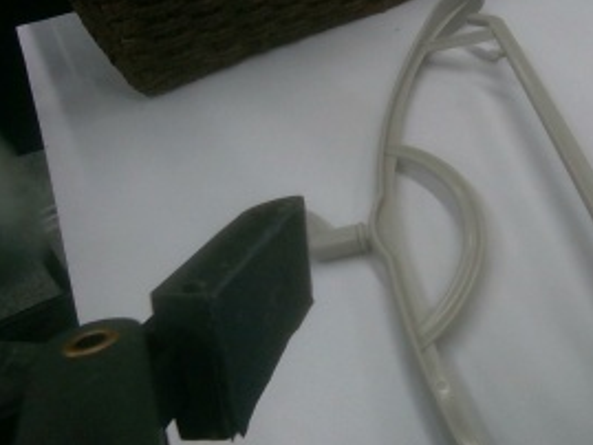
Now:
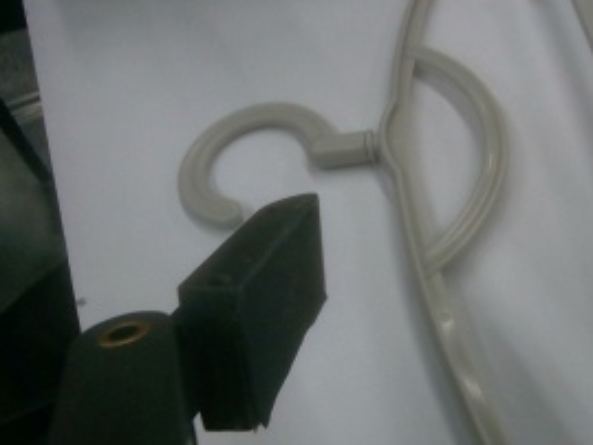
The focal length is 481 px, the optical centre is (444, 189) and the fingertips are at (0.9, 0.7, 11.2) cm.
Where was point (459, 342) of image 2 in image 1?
[456, 408]
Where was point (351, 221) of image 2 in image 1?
[349, 307]
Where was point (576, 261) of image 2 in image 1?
[558, 325]
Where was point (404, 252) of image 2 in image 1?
[400, 330]
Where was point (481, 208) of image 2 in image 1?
[466, 281]
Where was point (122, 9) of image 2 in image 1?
[132, 134]
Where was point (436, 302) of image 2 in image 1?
[432, 372]
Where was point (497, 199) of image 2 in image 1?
[480, 274]
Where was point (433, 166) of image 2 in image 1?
[420, 249]
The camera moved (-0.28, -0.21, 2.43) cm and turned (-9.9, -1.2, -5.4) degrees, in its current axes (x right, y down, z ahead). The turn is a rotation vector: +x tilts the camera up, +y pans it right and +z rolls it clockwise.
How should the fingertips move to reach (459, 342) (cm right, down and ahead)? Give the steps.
In image 1: (456, 408)
Lens distortion: small
Without the rotation = (456, 408) rotated by (9.9, 1.2, 5.4) degrees = (449, 315)
Parallax in y = 315 - 342 = -27 px
Pixels from centre = 315 - 189 = 126 px
Depth = (focal length * move down - pixels from centre * move ahead) / parallax = (481 * (-0.21) - 126 * 2.43) / (-27) = (-101.01 - 306.18) / (-27) = -407.19 / (-27) = 15.1 cm
Right of the camera = (x - centre x) * depth / focal length = (459 - 444) * 15.1 / 481 = 0.5 cm
Down from the camera = (y - centre y) * depth / focal length = (342 - 189) * 15.1 / 481 = 4.8 cm
Offset = (right, down, depth) - fingertips = (0.5, 4.8, 15.1) - (0.9, 0.7, 11.2) = (-0.4, 4.1, 3.9) cm
Would closing now pinch that exact spot? no
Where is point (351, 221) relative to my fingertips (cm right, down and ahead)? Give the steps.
In image 1: (349, 307)
Lens distortion: small
Without the rotation = (349, 307) rotated by (9.9, 1.2, 5.4) degrees = (355, 213)
Parallax in y = 213 - 221 = -8 px, too small to triangulate
Depth: about 18.7 cm
Right of the camera = (x - centre x) * depth / focal length = (351 - 444) * 18.7 / 481 = -3.6 cm
Down from the camera = (y - centre y) * depth / focal length = (221 - 189) * 18.7 / 481 = 1.2 cm
Offset = (right, down, depth) - fingertips = (-3.6, 1.2, 18.7) - (0.9, 0.7, 11.2) = (-4.5, 0.5, 7.5) cm
Would closing now pinch that exact spot? no
